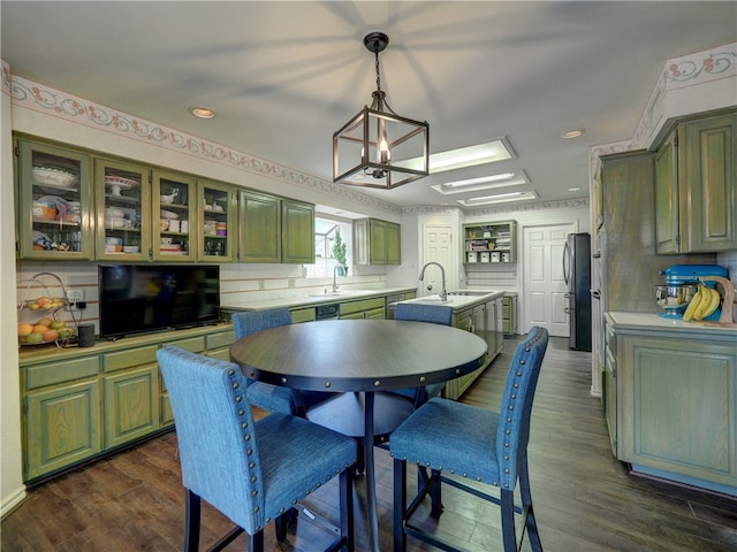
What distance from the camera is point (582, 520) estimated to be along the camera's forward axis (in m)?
1.68

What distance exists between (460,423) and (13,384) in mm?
2409

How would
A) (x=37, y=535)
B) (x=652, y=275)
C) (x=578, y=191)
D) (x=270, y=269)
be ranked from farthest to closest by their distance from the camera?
(x=578, y=191)
(x=270, y=269)
(x=652, y=275)
(x=37, y=535)

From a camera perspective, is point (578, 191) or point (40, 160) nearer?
point (40, 160)

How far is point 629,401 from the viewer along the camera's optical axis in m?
2.03

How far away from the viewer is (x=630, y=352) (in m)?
2.01

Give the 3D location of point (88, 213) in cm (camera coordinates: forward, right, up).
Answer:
(230, -193, 43)

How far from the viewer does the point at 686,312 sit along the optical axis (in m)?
2.05

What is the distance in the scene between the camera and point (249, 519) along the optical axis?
102 cm

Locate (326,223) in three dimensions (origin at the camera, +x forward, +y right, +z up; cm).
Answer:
(514, -65, 81)

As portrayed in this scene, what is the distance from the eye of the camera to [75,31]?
1.67 metres

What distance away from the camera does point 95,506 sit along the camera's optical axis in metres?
1.83

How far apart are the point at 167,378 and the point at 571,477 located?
2.29m

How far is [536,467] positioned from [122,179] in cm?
354

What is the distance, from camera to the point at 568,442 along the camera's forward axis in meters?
2.46

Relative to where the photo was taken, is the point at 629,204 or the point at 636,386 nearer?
the point at 636,386

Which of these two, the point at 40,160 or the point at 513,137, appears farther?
the point at 513,137

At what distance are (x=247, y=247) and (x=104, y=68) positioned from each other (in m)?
1.70

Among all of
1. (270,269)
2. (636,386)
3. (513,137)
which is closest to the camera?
(636,386)

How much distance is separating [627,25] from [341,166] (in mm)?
2609

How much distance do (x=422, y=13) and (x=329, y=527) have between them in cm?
238

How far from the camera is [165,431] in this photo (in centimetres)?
262

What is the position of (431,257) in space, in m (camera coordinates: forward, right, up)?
(6.07, 1.14, 0.35)
